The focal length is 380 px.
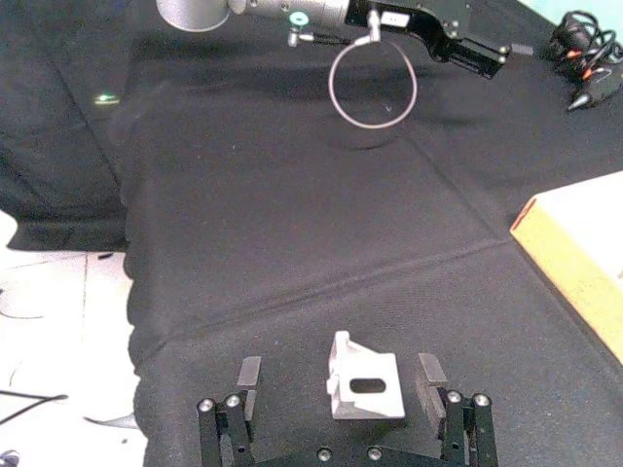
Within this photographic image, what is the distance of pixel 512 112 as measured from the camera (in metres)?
0.415

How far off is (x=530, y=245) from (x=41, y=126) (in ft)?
3.272

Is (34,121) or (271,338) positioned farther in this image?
(34,121)

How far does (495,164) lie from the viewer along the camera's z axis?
35.6 centimetres

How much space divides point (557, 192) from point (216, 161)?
269mm

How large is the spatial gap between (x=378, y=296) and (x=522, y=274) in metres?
0.112

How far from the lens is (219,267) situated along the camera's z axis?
0.267 meters

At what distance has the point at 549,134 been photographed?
15.52 inches

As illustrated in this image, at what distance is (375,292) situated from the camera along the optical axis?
26.2 cm

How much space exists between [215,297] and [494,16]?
59.7 centimetres

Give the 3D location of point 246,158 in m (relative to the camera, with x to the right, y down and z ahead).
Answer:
(-0.056, -0.067, 0.336)

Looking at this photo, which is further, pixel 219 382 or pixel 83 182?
pixel 83 182

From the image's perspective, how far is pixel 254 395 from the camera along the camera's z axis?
0.459 feet

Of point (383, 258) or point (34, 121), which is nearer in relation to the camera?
point (383, 258)

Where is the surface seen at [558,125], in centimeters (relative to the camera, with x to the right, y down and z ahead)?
(26.4, -11.7, 40.5)

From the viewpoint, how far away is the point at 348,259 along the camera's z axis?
0.911 feet

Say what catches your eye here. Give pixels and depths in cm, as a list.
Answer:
- angle iron (364, 381): 22.0 cm

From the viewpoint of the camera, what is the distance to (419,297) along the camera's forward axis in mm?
262
